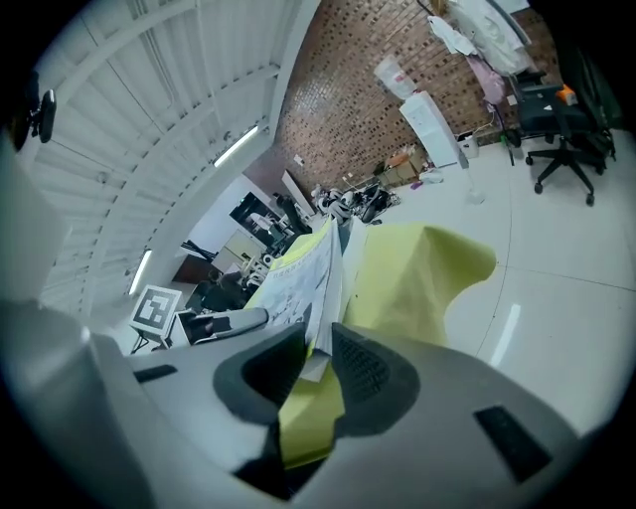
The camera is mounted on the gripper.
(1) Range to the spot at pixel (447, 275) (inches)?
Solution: About 8.1in.
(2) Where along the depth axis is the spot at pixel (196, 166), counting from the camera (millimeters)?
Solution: About 2367mm.
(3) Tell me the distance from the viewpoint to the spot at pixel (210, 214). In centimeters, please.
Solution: About 480.7cm.
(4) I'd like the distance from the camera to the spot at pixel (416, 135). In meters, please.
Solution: About 1.479m.
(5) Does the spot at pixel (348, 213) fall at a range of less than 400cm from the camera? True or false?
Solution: True.
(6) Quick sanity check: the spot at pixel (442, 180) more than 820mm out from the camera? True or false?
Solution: True.
